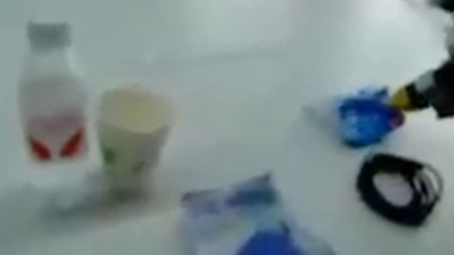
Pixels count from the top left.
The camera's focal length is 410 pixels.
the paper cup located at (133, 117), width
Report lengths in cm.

roughly 5.7 cm

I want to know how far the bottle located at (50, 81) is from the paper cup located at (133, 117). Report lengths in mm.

roughly 89 mm

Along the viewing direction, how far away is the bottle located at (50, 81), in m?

roughly 0.279 m

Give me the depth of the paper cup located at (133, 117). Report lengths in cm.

roughly 35.0 cm

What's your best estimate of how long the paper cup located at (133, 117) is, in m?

roughly 0.102 m

